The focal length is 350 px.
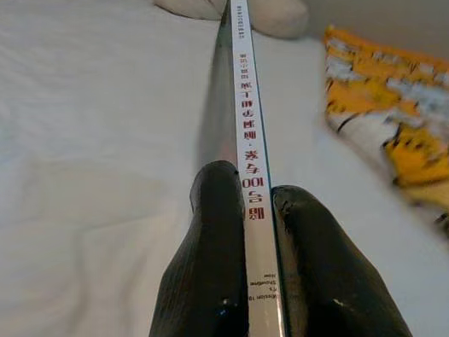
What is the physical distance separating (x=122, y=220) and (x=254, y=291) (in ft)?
0.780

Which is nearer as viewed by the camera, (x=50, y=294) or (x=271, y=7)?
(x=50, y=294)

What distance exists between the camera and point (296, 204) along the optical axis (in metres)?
0.081

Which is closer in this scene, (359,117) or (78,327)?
(78,327)

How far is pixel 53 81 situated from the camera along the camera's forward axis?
499 millimetres

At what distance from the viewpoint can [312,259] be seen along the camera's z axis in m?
0.066

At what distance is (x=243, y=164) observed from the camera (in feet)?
0.334

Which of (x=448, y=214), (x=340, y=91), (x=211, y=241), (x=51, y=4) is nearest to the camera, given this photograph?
(x=211, y=241)

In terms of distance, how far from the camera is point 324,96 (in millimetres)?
649

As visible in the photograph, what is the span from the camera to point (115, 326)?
0.734 ft

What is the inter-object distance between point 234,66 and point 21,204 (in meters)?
0.243

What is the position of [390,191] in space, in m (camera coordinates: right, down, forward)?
(0.202, 0.028, 0.422)

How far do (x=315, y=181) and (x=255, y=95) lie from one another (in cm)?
31.1

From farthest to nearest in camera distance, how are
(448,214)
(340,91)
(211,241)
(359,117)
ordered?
1. (340,91)
2. (359,117)
3. (448,214)
4. (211,241)

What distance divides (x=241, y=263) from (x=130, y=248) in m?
0.225

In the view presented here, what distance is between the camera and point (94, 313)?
22.7 centimetres

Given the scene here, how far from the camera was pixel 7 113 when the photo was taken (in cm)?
40.8

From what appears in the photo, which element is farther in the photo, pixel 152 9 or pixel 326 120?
pixel 152 9

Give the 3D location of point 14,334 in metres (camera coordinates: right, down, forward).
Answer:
(-0.124, 0.098, 0.209)

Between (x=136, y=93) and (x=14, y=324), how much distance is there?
0.366 m

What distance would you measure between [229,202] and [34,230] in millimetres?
243

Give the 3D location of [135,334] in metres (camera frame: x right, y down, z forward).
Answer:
(-0.056, 0.105, 0.222)

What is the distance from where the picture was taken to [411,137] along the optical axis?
45.3cm
